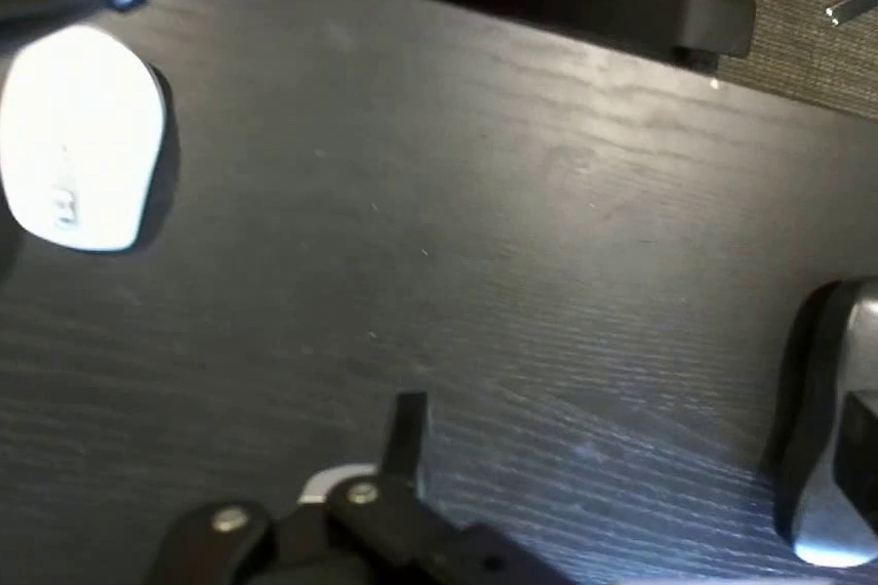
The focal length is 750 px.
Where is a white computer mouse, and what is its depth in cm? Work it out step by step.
Pixel: (80, 114)
Edge pixels: (49, 240), (104, 32)
Span in pixels = sqrt((104 - 49)^2 + (240 - 32)^2) = 215 px
Actual span: about 9.8 cm
Depth = focal length * actual span / span in pixels = 750 * 9.8 / 215 = 34.2 cm
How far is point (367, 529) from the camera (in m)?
0.107
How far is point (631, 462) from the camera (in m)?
0.448
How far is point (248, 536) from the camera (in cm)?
10.3
